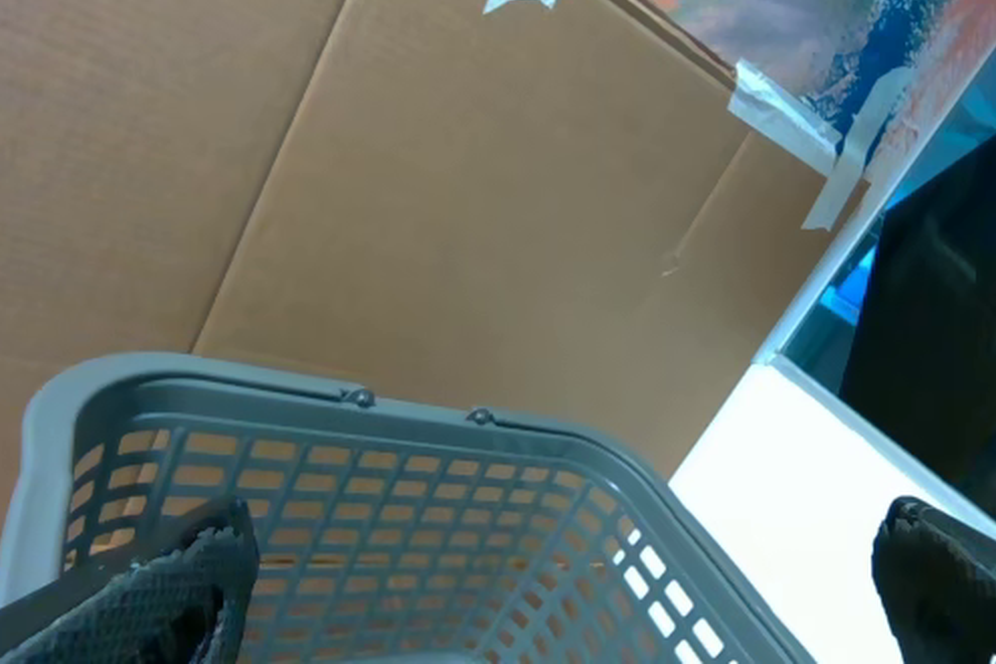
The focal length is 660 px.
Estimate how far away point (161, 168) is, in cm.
39.0
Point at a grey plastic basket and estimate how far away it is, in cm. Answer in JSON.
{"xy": [473, 540], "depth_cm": 54.1}
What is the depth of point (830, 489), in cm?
73.0
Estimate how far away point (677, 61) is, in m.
0.54
